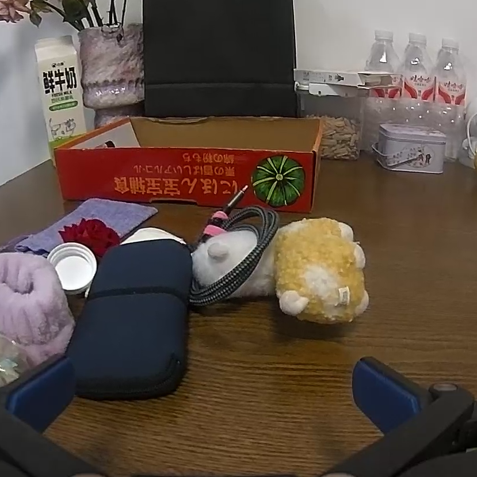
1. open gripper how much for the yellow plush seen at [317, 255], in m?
Approx. 0.054 m
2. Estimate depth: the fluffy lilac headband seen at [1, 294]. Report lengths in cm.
Approx. 24.5 cm
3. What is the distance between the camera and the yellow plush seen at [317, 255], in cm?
Approx. 25.0 cm
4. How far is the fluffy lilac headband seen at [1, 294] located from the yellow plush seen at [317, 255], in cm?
Approx. 19.7 cm
